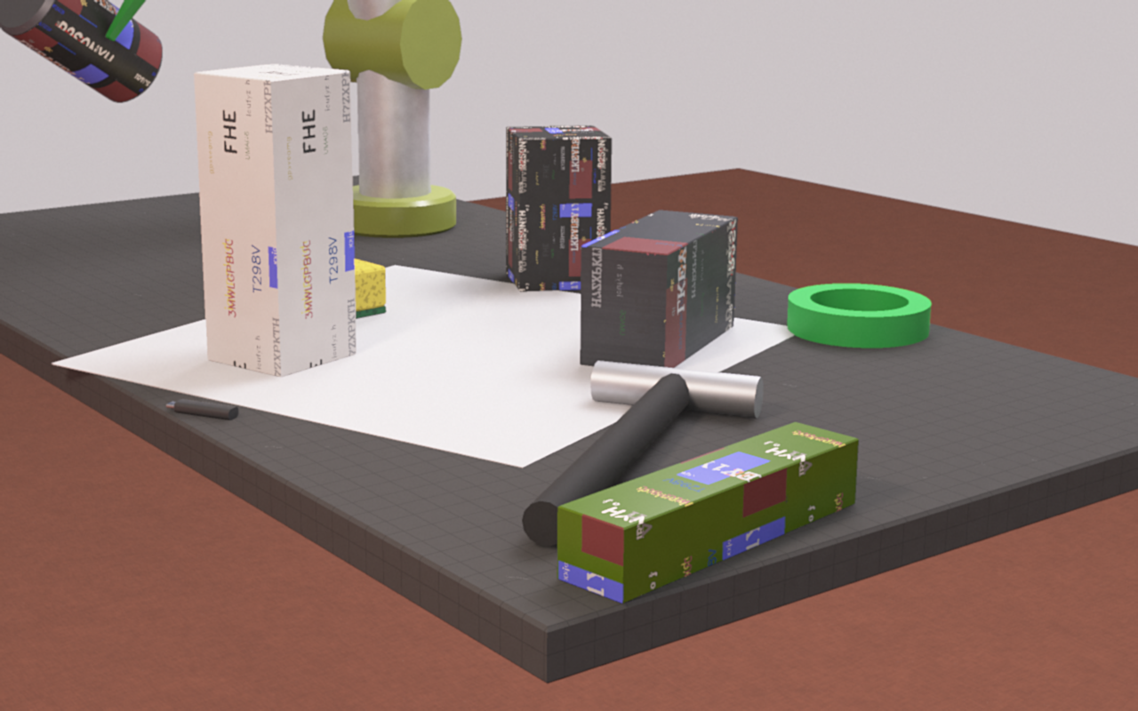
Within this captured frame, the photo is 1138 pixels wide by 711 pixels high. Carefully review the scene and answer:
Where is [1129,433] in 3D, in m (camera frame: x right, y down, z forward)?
(0.356, 0.049, 1.101)

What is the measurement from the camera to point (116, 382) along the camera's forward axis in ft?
3.904

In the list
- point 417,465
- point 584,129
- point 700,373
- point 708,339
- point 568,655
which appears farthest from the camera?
point 584,129

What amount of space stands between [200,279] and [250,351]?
0.995 ft

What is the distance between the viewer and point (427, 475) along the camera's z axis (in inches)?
39.83

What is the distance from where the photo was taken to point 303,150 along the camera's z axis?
1184 mm

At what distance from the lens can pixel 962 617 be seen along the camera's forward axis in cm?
296.6

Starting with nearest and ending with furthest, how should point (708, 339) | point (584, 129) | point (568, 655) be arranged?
point (568, 655) < point (708, 339) < point (584, 129)

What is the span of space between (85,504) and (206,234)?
2.383m

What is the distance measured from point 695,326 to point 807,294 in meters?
0.132

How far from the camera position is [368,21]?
1639mm

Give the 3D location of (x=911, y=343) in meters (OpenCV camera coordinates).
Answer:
(0.258, -0.009, 1.306)

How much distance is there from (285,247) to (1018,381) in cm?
51.7

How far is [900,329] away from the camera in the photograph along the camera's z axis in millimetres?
1296

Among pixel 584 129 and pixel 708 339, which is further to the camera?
pixel 584 129

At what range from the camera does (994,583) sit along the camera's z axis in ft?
10.205

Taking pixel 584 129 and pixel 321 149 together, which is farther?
pixel 584 129

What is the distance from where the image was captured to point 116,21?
1357mm

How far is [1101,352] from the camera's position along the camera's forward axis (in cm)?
465.4

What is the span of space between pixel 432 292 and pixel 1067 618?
1864 mm

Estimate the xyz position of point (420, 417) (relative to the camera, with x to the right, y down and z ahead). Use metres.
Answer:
(-0.096, 0.040, 1.118)

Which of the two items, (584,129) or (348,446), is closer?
(348,446)

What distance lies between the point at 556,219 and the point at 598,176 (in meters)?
0.050
